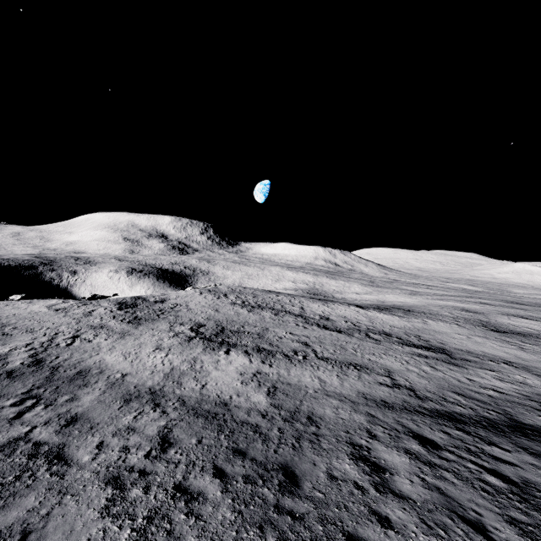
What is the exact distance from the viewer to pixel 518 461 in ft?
29.0

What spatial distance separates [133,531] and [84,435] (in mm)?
5147

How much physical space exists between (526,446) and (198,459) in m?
11.6

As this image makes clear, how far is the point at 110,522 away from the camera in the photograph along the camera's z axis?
222 inches

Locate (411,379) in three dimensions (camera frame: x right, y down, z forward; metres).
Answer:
(8.90, 6.87, 17.11)

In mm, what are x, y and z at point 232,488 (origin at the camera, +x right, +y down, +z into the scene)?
(-939, 5435, 6754)

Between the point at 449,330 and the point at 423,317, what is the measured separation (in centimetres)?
863

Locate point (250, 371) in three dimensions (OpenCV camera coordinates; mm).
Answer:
(-1219, 6197, 16594)

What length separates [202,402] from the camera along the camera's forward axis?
1236 centimetres

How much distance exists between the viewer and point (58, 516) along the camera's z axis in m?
5.79

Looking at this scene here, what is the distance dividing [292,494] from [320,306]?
134ft

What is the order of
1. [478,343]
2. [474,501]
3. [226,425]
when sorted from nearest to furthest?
[474,501] → [226,425] → [478,343]

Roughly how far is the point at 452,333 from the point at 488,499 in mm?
33601

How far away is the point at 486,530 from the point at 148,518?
734 centimetres

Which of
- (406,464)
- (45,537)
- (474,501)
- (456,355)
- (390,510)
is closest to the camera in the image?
(45,537)

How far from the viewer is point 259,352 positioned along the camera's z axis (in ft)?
67.2

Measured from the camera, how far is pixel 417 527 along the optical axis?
19.3 feet

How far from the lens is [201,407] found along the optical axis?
1176 centimetres

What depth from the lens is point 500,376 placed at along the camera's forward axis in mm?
19312

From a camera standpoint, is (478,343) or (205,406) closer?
(205,406)

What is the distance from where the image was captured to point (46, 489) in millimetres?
6605

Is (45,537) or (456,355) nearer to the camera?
(45,537)
